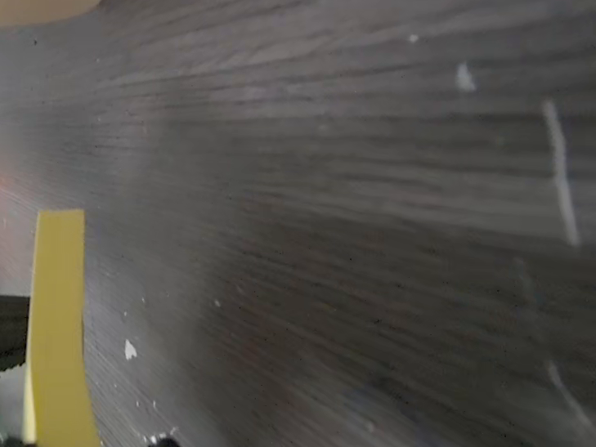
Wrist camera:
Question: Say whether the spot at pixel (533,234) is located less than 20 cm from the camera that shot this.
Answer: Yes.

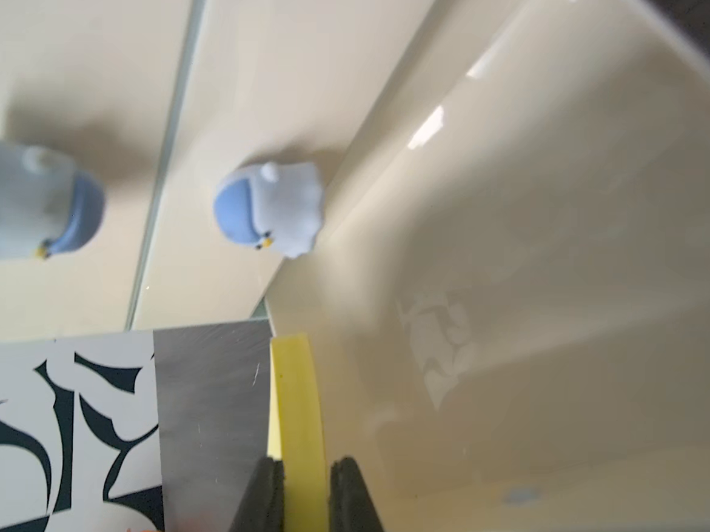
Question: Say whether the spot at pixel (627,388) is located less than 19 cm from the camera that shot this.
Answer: Yes.

